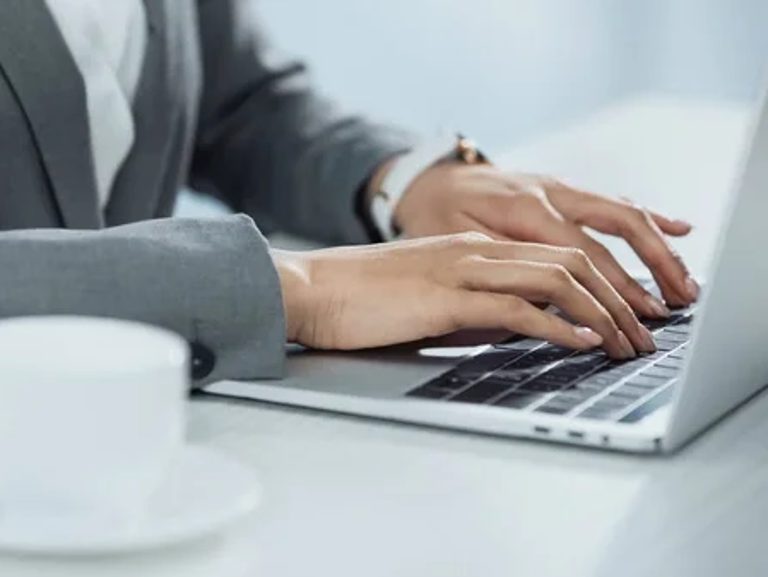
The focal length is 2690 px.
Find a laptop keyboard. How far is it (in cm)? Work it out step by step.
Pixel: (570, 377)
Edges: (409, 394), (679, 367)
Apparent span = sqrt((679 - 409)^2 + (394 - 367)^2) = 271 px
Actual span ≈ 13.0 cm
Distance = focal length * actual span / apparent span = 2690 * 13.0 / 271 = 129.0 cm
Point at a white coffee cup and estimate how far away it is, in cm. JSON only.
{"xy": [52, 410], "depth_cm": 104.6}
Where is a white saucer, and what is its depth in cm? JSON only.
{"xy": [55, 533], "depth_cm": 105.9}
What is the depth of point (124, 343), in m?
1.081
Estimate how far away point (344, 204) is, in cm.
179.3
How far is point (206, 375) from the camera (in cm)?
128.5
